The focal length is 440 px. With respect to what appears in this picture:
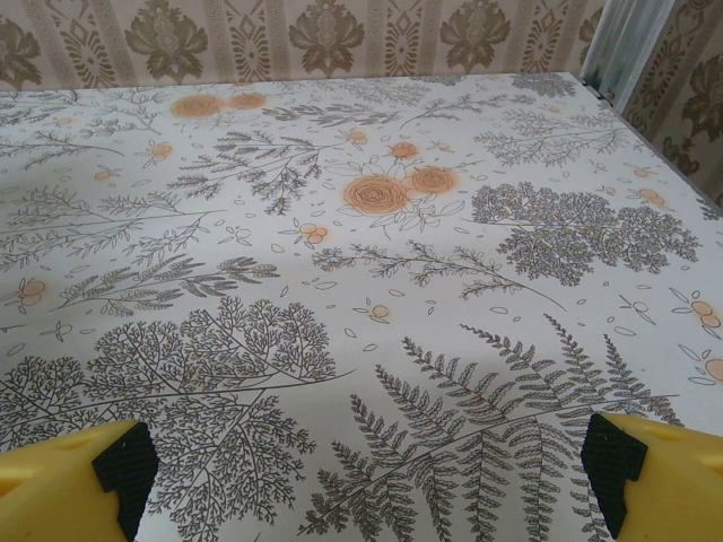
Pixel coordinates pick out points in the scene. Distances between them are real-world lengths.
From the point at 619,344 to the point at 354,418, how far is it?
0.13 metres

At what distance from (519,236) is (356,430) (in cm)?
14.9

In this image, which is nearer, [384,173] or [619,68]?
[384,173]

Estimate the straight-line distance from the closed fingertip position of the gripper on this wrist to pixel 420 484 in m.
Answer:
0.08

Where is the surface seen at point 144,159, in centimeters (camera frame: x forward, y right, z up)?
(30.0, -15.1, 7.6)

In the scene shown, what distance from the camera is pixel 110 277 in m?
0.23

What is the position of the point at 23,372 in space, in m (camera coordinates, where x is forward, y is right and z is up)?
(0.189, -0.148, -0.044)

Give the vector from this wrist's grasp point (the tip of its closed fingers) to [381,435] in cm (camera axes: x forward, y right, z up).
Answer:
(8.1, 0.5, -2.9)

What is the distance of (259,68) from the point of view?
1.357 ft

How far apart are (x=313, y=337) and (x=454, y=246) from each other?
0.10 meters

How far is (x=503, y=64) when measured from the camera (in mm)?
443

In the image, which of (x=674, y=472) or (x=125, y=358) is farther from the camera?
(x=125, y=358)

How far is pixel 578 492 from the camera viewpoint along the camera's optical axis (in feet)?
0.53

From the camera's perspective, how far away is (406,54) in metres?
0.42

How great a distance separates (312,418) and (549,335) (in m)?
0.12

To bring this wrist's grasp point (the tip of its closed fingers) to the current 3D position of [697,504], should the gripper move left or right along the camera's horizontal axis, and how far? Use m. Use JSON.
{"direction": "right", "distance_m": 0.048}

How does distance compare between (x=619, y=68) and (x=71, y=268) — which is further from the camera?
(x=619, y=68)

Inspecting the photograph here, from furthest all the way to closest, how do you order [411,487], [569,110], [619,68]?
[619,68]
[569,110]
[411,487]

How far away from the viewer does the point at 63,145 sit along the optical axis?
1.021 ft

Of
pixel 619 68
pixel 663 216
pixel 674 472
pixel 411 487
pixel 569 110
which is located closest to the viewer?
pixel 674 472

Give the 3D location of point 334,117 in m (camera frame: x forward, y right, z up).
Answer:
(0.346, -0.023, 0.120)

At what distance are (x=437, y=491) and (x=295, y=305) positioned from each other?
10.5 cm

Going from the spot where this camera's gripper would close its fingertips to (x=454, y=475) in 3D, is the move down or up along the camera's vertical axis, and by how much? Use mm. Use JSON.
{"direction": "down", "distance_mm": 41}

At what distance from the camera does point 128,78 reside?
40.2 centimetres

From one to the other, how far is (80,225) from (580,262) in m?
0.28

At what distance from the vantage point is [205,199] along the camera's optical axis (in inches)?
10.74

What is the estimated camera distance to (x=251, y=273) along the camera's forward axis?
0.758ft
